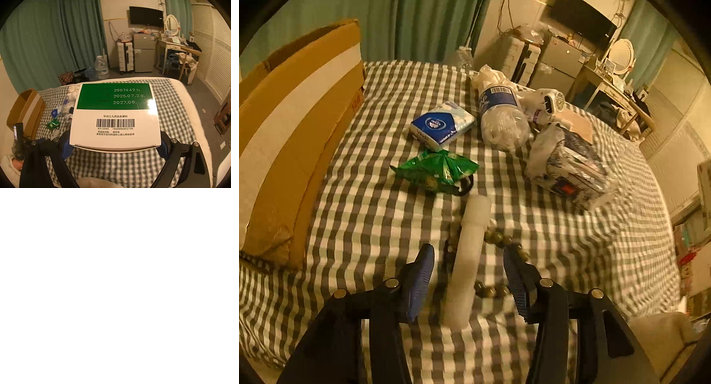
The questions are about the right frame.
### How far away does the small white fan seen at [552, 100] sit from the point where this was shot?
around 0.221 metres

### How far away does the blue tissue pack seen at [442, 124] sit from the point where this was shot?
around 0.205 metres

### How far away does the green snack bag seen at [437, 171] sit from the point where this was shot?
around 0.161 metres

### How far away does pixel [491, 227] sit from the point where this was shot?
around 0.178 metres

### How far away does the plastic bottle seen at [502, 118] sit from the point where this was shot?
around 0.203 metres

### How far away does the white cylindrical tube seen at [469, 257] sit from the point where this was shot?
around 0.145 metres

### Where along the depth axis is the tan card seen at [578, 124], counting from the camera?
around 0.266 metres

